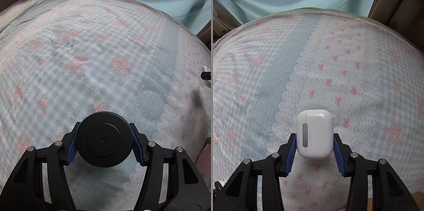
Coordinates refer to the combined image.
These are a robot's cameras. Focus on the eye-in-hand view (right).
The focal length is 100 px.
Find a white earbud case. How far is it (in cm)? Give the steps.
Position in the image: (315, 134)
Edge pixels: (314, 109), (315, 159)
Size in the image = √((315 − 314)² + (159 − 109)²) = 50 px
True size ≈ 5.4 cm
Depth = focal length × true size / size in the image = 100 × 5.4 / 50 = 10.8 cm
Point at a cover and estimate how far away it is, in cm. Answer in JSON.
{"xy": [330, 65], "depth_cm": 18.5}
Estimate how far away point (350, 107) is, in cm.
16.4
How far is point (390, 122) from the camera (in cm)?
14.9
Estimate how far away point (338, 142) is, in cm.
9.2
